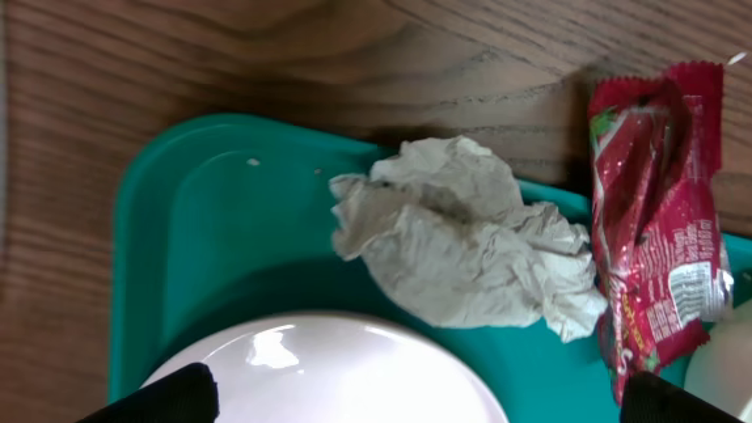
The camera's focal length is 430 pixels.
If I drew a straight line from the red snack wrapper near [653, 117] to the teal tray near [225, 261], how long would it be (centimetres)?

Around 17.4 cm, point to point.

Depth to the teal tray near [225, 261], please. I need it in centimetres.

It's 18.2 cm away.

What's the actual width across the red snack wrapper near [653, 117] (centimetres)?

I'd say 5.1 cm.

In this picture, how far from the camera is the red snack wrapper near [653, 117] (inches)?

It's 5.6 in away.

